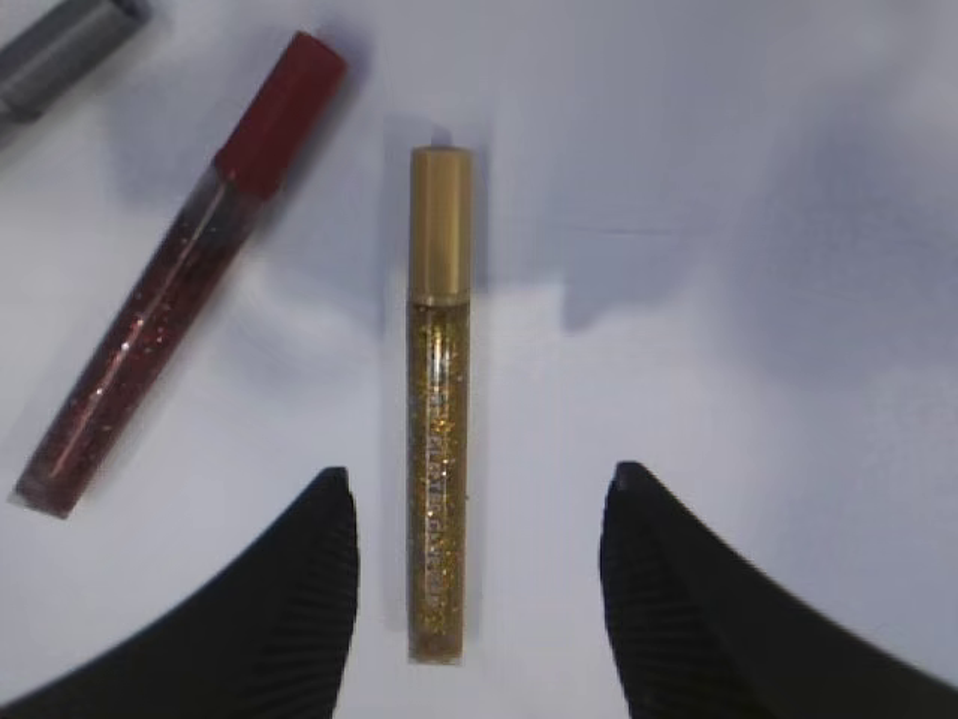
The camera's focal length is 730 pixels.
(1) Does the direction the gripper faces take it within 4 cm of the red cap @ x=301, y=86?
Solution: no
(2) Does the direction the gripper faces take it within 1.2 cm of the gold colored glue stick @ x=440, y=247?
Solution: no
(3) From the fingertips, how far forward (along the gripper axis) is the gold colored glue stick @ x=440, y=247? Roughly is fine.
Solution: around 0.05 m
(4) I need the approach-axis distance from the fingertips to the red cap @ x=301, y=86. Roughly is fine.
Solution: around 0.06 m
